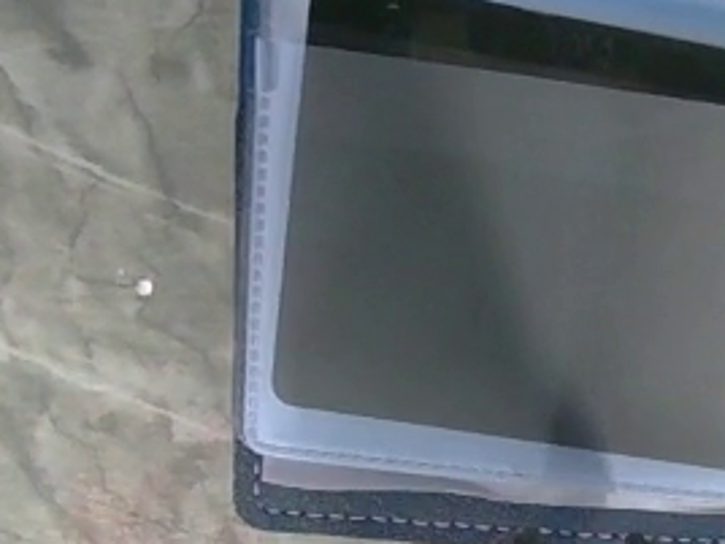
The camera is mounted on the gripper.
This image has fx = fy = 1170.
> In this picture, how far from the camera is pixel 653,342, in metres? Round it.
0.15 metres
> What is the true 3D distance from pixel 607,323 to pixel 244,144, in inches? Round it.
2 inches
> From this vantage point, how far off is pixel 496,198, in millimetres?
147 millimetres
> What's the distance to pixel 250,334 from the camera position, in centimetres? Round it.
16 centimetres
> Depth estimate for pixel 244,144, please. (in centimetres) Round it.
15 centimetres
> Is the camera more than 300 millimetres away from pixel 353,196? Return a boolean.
False
